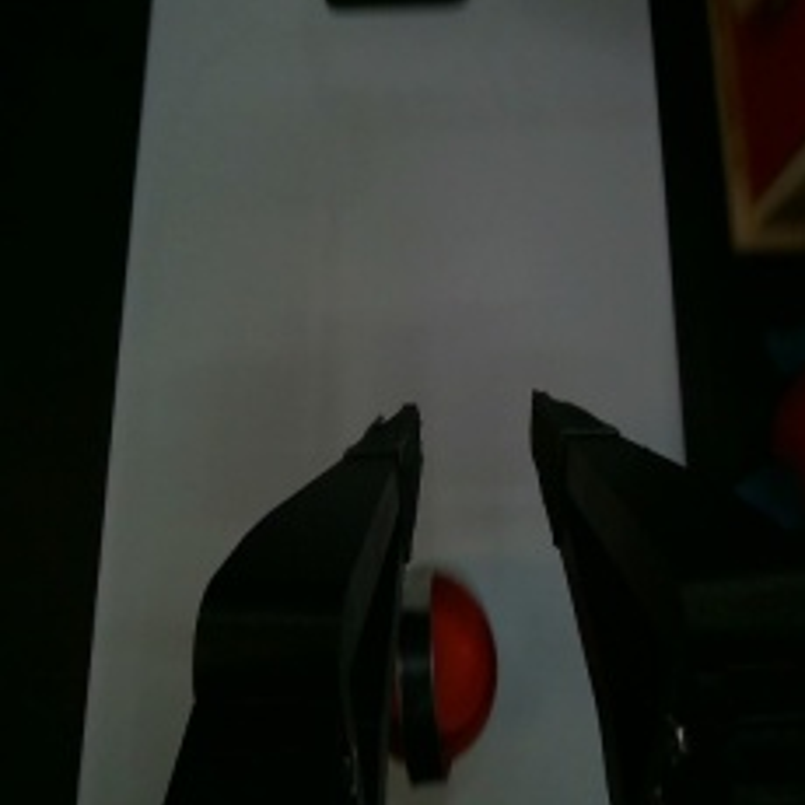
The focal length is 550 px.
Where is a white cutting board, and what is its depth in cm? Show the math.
Position in the image: (341, 222)
Opposite edges: (125, 342), (675, 393)
Apparent span = √((675 - 125)² + (393 - 342)²) = 552 px
Real span ≈ 26.8 cm
Depth = focal length · real span / apparent span = 550 · 26.8 / 552 = 26.7 cm
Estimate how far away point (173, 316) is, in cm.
27.1
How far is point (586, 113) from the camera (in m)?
0.284
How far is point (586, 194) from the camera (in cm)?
27.7
